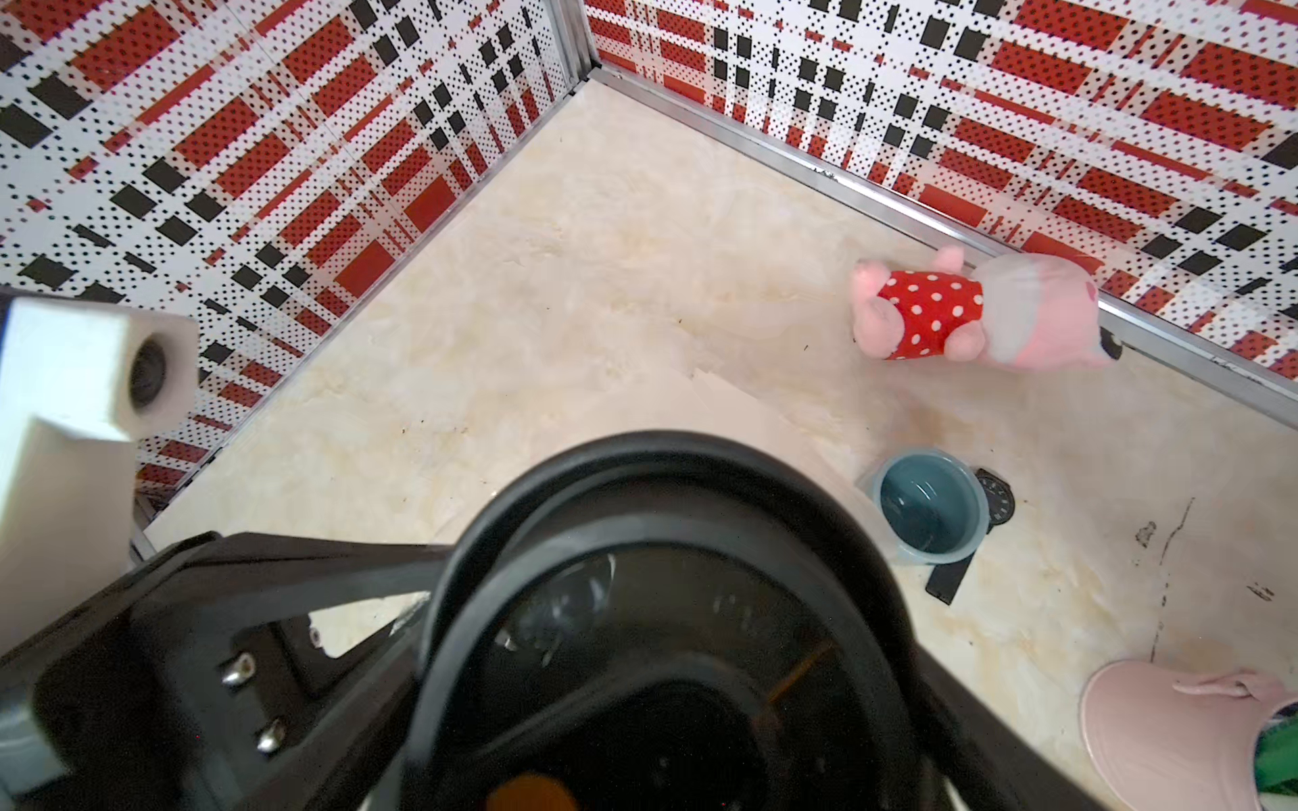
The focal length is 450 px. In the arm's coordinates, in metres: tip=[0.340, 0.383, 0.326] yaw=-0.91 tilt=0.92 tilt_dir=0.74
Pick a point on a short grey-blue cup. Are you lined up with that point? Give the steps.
Short grey-blue cup: at (927, 506)
Going straight down, the gripper lands at: (693, 640)
Gap right in the image ≈ 0.194 m
Gap up in the image ≈ 0.095 m
Image right, in the arm's axes = (cos(yaw), sin(yaw)) = (cos(-0.91), sin(-0.91)) = (0.614, -0.790)
Image up, in the arm's axes = (-sin(yaw), cos(yaw)) = (0.790, 0.614)
Move = gap right × image right + gap up × image up = 0.194 × (0.614, -0.790) + 0.095 × (0.790, 0.614) = (0.194, -0.095) m
New position = tip + move = (0.340, 0.383) + (0.194, -0.095) = (0.534, 0.288) m
Length of the move = √(0.194² + (-0.095)²) = 0.216 m
Lined up (within 0.02 m)? 0.216 ≥ 0.02, so no
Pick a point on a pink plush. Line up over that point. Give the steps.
Pink plush: at (968, 317)
Going straight down, the gripper lands at: (693, 640)
Gap right in the image ≈ 0.234 m
Gap up in the image ≈ 0.226 m
Image right, in the arm's axes = (cos(yaw), sin(yaw)) = (cos(-0.91), sin(-0.91)) = (0.614, -0.790)
Image up, in the arm's axes = (-sin(yaw), cos(yaw)) = (0.790, 0.614)
Move = gap right × image right + gap up × image up = 0.234 × (0.614, -0.790) + 0.226 × (0.790, 0.614) = (0.322, -0.046) m
New position = tip + move = (0.340, 0.383) + (0.322, -0.046) = (0.662, 0.337) m
Length of the move = √(0.322² + (-0.046)²) = 0.325 m
Lined up before the move (within 0.02 m)? 0.325 ≥ 0.02, so no
